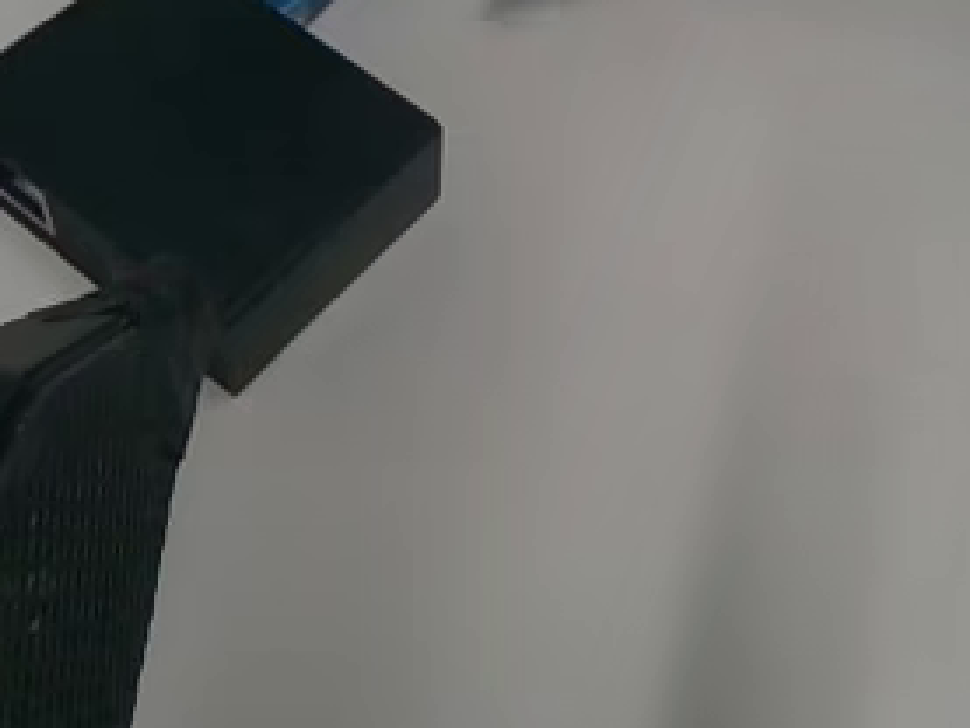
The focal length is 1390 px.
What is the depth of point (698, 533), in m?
0.18
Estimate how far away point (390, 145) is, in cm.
19.2
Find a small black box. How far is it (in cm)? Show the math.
Location: (166, 120)
Edges: (47, 26), (355, 275)
Apparent size = sqrt((355 - 47)^2 + (275 - 26)^2) = 396 px
Real size: about 5.7 cm
Distance = focal length * real size / apparent size = 1390 * 5.7 / 396 = 20.0 cm
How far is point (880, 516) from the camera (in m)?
0.19
